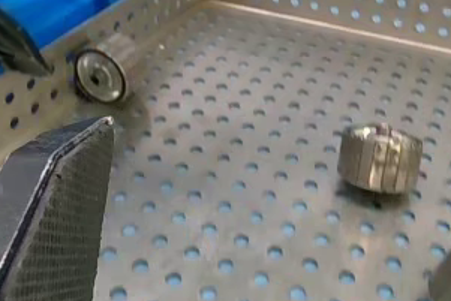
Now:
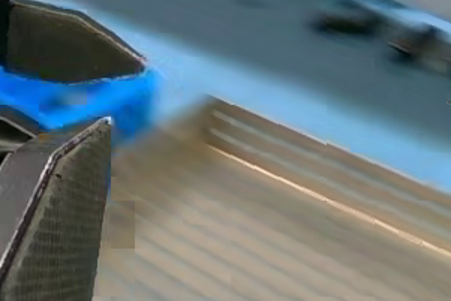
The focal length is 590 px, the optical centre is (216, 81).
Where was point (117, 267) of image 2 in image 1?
[149, 96]
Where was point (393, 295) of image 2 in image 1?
[402, 84]
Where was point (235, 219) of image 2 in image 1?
[247, 49]
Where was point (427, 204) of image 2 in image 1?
[420, 7]
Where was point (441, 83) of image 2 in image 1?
out of view
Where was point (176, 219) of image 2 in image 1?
[192, 56]
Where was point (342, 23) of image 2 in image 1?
out of view
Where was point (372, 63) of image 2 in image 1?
out of view
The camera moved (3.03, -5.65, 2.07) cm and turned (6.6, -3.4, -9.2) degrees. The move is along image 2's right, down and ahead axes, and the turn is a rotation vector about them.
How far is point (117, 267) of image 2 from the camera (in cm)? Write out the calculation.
In image 1: (149, 96)
Lens distortion: small
Corrected for the turn = (149, 96) rotated by (-6.6, 3.4, 9.2) degrees = (177, 156)
Parallax in y = 156 − 267 = -111 px
Pixels from centre = 156 − 81 = 75 px
Depth = (focal length × move down − pixels from centre × move ahead) / parallax = (590 × (-5.65) − 75 × 2.07) / (-111) = (-3333.5 − 155.25) / (-111) = -3488.75 / (-111) = 31.4 cm
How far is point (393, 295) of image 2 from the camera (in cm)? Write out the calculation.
In image 1: (402, 84)
Lens distortion: small
Corrected for the turn = (402, 84) rotated by (-6.6, 3.4, 9.2) degrees = (435, 186)
Parallax in y = 186 − 295 = -109 px
Pixels from centre = 186 − 81 = 105 px
Depth = (focal length × move down − pixels from centre × move ahead) / parallax = (590 × (-5.65) − 105 × 2.07) / (-109) = (-3333.5 − 217.35) / (-109) = -3550.85 / (-109) = 32.6 cm
